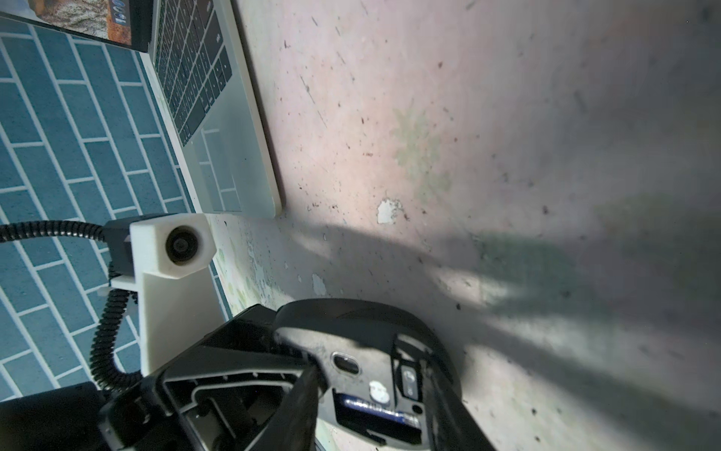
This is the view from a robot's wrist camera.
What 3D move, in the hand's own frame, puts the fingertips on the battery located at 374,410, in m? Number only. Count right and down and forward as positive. (0.004, 0.028, 0.006)
